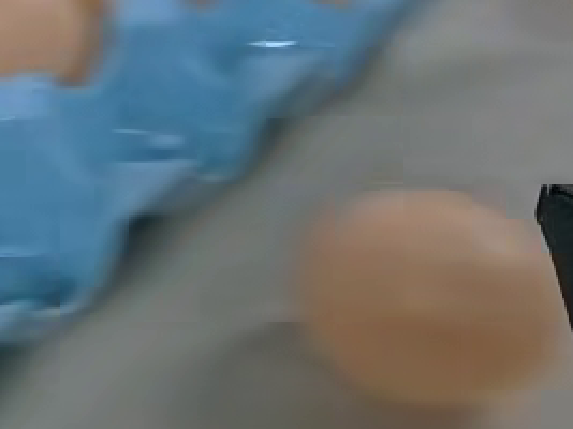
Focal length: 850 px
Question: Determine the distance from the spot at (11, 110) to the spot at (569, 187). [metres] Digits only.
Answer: 0.124

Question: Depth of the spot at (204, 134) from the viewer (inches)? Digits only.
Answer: 8.1

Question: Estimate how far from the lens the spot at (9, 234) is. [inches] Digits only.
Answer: 7.1

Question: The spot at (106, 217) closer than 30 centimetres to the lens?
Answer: Yes.

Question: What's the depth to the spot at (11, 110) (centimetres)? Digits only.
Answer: 18.3

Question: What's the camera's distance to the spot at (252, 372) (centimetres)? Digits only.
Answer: 17.1

